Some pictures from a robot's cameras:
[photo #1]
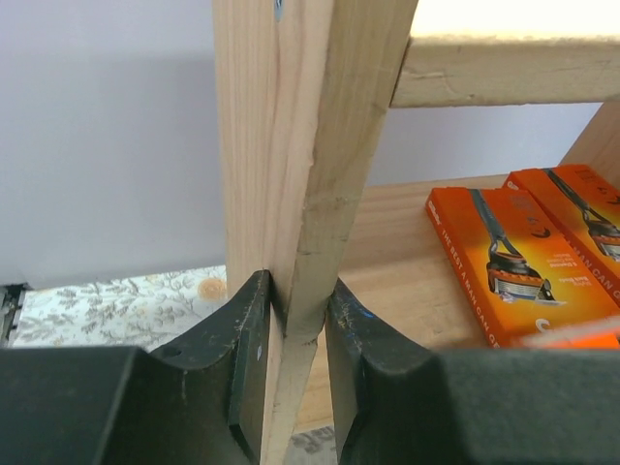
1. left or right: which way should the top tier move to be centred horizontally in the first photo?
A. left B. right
A.
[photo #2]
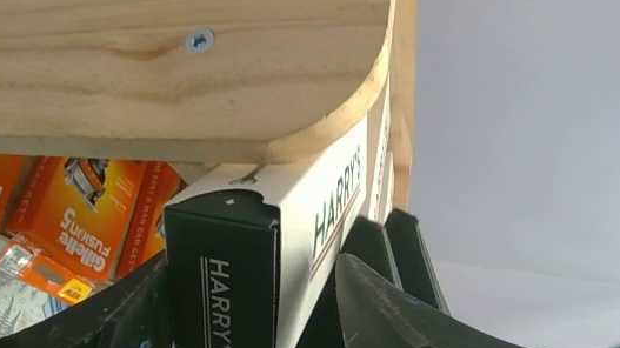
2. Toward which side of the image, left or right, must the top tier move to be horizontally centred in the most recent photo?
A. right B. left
A.
